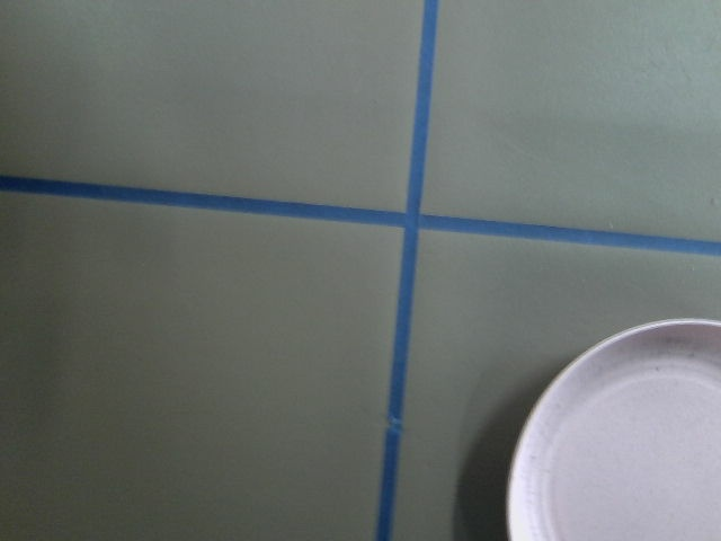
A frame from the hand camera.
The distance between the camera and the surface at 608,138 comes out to 0.36 meters.
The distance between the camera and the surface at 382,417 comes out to 0.35 meters.
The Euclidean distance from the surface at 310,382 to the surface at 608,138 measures 0.26 meters.
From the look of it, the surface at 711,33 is 0.37 meters from the camera.
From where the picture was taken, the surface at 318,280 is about 0.35 meters away.
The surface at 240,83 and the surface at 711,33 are 0.33 meters apart.
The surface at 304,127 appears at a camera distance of 0.35 meters.
